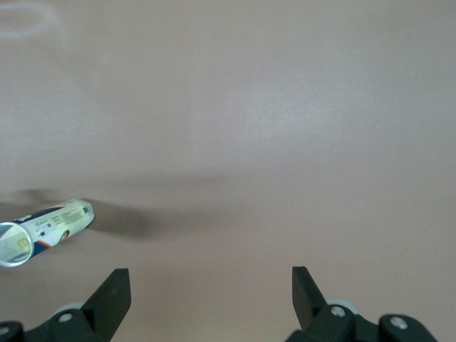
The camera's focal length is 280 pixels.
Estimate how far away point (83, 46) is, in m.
0.61
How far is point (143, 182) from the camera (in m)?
0.64
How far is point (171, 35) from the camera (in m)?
0.60
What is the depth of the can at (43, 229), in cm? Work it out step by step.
Physical size ≈ 7.1 cm
Opposite edges: (38, 212), (50, 247)
Size in pixels = √((50 - 38)² + (247 - 212)²) = 37 px
Distance from the camera = focal length × physical size / size in pixels = 280 × 7.1 / 37 = 53.7 cm
